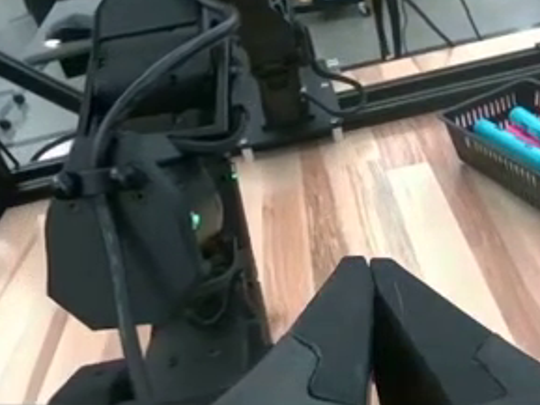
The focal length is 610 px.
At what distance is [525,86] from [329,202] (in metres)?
0.23

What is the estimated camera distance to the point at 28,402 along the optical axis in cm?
47.7

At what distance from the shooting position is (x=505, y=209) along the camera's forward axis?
0.52 meters

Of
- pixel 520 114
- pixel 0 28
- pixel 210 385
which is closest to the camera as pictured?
pixel 210 385

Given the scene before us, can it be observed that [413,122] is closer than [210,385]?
No

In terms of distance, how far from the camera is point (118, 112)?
0.907ft

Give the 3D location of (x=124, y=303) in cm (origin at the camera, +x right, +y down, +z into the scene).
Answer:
(-5.7, 4.0, 24.7)

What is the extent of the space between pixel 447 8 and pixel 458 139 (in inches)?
123.46

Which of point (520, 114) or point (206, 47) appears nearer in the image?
point (206, 47)

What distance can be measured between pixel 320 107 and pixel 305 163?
8.1cm

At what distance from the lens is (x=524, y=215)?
1.656ft

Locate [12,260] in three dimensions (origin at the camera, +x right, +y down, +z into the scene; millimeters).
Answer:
(-268, 60, 651)

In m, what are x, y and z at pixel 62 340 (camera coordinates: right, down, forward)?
(-0.173, 0.116, 0.527)

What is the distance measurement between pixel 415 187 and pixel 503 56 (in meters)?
0.28

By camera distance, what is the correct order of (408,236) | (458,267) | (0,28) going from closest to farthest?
(458,267)
(408,236)
(0,28)

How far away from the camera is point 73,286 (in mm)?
257

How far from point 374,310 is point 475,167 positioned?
526 mm

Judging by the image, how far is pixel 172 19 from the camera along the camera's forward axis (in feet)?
1.02

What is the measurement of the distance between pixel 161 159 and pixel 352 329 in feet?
0.66

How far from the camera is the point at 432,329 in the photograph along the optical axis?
7.6 centimetres

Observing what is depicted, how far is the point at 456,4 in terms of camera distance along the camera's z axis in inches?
134.63

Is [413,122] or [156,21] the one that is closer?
[156,21]

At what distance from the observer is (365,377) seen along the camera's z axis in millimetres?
65
